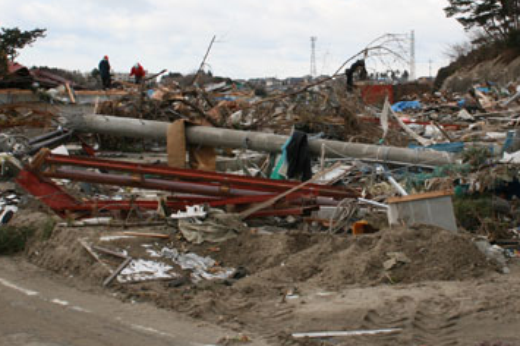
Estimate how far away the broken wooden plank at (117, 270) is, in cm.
781.2
